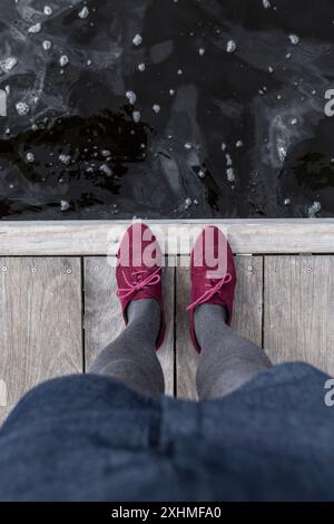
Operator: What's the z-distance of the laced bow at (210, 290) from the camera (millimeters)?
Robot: 1482 mm
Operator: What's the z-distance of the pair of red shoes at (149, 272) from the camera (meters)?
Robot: 1.501 m
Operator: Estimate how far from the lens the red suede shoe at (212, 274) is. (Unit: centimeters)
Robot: 149.0 cm
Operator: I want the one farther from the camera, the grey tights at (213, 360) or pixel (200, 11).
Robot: pixel (200, 11)
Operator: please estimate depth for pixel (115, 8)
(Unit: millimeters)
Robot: 1604 mm
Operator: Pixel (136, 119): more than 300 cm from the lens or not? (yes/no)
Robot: no
